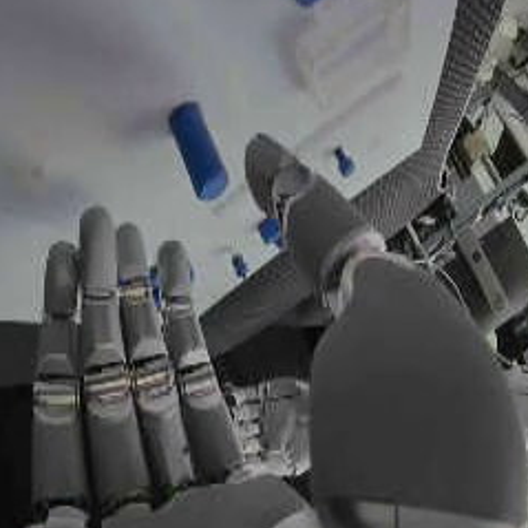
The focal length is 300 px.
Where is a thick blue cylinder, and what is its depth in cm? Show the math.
Position in the image: (199, 153)
Opposite edges: (181, 104), (216, 197)
Size in the image = √((216 - 181)² + (197 - 104)²) = 99 px
True size ≈ 4.1 cm
Distance = focal length · true size / size in the image = 300 · 4.1 / 99 = 12.4 cm
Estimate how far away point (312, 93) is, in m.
0.167
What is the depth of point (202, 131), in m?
0.122
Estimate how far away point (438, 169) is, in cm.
44.6
